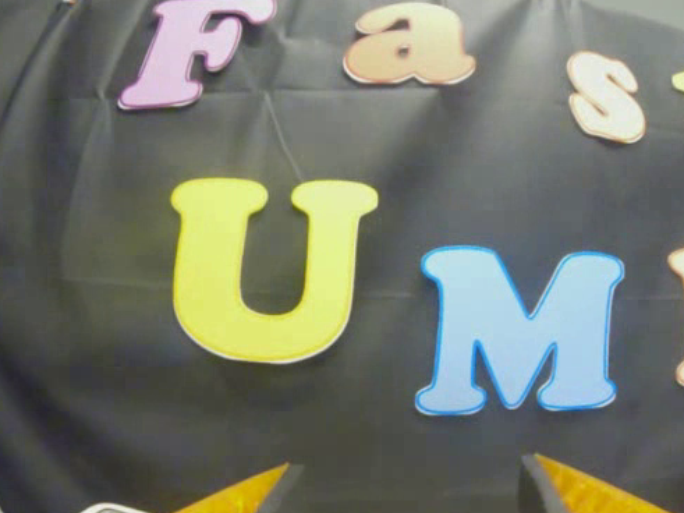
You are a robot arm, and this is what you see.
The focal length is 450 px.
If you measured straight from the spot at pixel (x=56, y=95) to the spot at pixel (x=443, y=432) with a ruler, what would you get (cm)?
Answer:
~108.4 cm
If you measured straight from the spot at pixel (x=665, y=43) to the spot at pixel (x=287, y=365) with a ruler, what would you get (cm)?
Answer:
~109.9 cm
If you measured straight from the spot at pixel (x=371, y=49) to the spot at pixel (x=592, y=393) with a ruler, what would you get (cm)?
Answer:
~79.5 cm
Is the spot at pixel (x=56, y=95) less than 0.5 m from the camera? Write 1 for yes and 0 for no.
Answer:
0
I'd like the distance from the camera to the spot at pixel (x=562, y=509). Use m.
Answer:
Roughly 0.092 m from the viewpoint.
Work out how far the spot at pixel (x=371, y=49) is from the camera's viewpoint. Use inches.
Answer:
The camera is 29.5 in from the spot at pixel (x=371, y=49).
